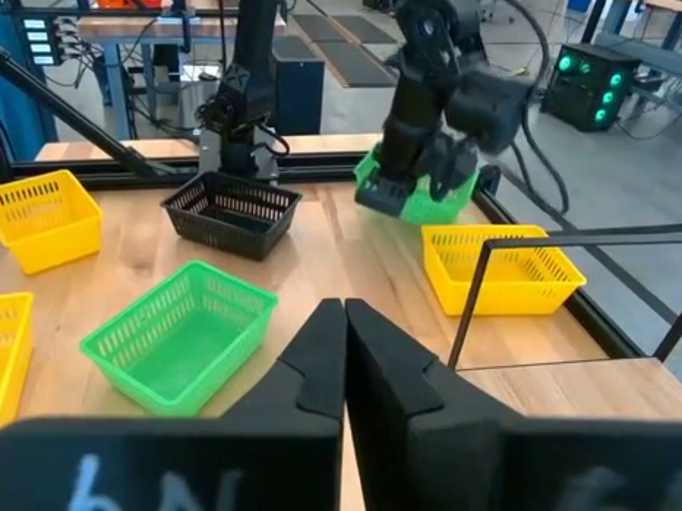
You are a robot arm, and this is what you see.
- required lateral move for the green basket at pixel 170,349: left
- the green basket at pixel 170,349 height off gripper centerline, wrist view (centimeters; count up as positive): -20.5
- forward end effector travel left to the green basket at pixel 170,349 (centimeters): 31.1
